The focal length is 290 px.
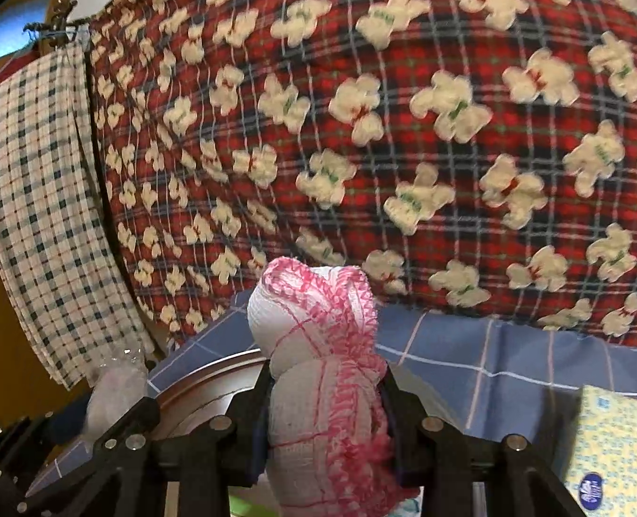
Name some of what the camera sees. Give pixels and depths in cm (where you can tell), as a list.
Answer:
- blue checked cloth (533,351): 25.8 cm
- yellow tissue pack (613,455)

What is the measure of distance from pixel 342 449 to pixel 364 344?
0.041 meters

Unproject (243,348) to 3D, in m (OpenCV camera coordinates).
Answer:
(-0.099, 0.115, 0.357)

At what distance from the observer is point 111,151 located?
57.4 cm

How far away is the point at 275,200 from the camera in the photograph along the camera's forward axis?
15.30 inches

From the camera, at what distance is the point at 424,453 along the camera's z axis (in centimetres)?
6.1

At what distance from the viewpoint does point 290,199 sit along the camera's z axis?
0.376 meters

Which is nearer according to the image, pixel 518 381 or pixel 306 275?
pixel 306 275

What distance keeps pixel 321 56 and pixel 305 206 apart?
0.192 meters

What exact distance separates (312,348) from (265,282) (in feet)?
0.107

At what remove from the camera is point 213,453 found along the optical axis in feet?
0.195

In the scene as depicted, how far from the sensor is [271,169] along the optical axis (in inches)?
14.42

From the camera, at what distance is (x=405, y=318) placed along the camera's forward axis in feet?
1.181

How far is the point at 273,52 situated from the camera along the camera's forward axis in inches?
11.34

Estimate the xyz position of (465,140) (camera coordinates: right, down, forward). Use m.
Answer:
(0.140, -0.119, 0.240)

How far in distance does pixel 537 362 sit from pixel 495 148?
9.24 inches

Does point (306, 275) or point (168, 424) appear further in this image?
point (168, 424)
